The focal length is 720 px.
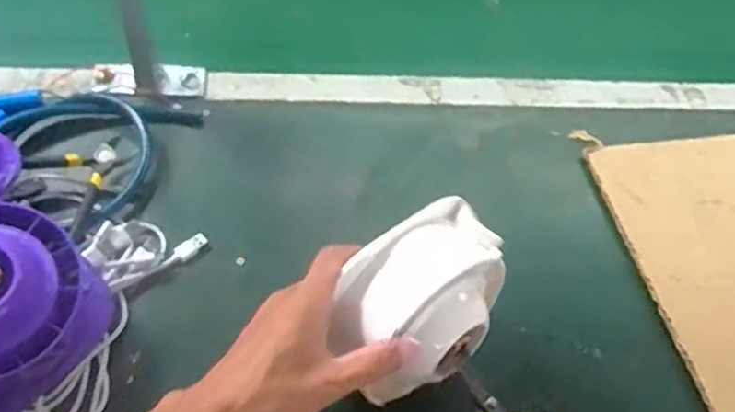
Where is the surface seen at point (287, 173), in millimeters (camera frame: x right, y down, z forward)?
(-70, -29, 635)

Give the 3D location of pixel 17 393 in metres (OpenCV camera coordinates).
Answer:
(-0.232, 0.124, 0.470)

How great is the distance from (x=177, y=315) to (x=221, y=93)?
231mm

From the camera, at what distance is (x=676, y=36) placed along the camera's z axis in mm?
902

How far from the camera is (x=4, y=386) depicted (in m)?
0.457

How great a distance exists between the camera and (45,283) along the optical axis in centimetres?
47.5

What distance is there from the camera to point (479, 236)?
47.4cm

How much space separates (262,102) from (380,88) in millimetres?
116

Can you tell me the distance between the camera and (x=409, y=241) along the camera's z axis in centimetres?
44.9

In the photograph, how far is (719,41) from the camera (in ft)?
3.000

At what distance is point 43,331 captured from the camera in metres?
0.469

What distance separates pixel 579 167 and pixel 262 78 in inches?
12.22

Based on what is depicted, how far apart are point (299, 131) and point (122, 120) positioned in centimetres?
16.0

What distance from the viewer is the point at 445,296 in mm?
450

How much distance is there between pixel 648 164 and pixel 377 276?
13.89 inches

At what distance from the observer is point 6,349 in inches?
18.10

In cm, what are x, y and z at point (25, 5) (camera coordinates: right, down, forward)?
(-35.5, -20.9, 73.6)

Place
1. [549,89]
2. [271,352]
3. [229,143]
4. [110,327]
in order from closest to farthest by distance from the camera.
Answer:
[271,352] → [110,327] → [229,143] → [549,89]

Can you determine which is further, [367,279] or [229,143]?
[229,143]

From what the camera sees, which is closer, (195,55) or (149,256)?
(149,256)

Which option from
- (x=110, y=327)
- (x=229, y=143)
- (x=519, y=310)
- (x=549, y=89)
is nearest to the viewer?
(x=110, y=327)

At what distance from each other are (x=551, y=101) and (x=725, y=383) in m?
0.301

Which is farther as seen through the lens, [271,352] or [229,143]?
[229,143]
